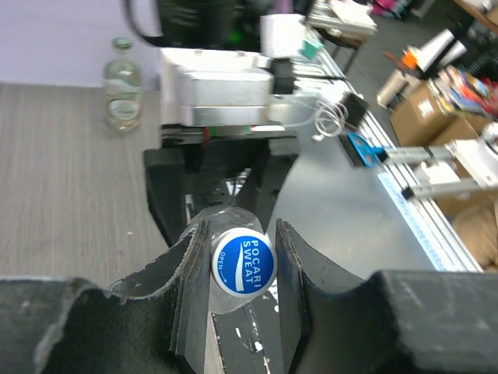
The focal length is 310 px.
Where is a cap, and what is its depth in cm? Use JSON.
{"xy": [244, 256], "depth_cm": 11.3}
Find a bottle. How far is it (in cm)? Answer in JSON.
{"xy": [121, 72], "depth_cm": 50.0}
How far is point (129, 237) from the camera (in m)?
0.468
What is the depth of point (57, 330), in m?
0.031
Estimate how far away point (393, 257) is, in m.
0.597
